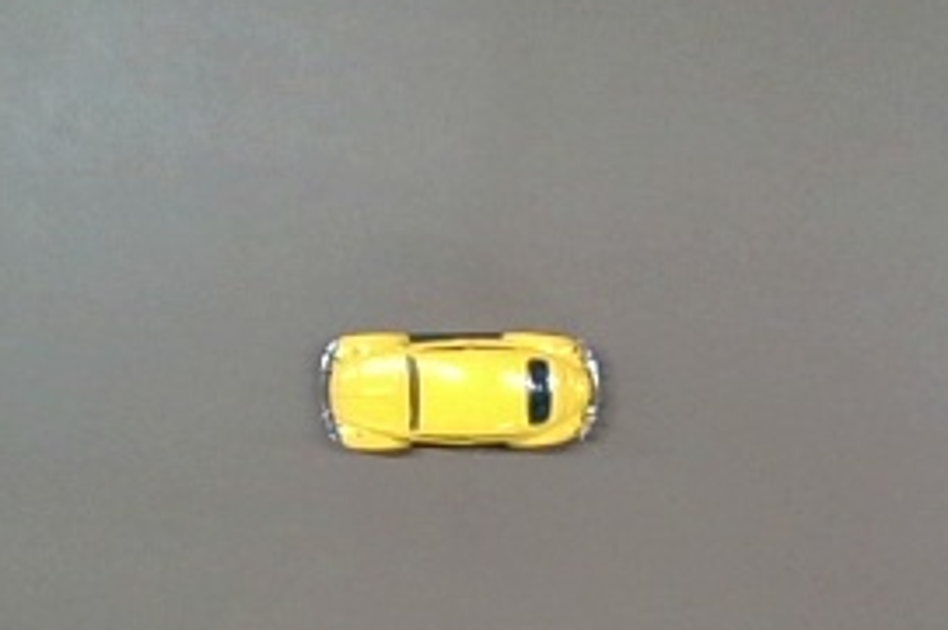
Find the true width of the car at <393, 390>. ~0.04 m
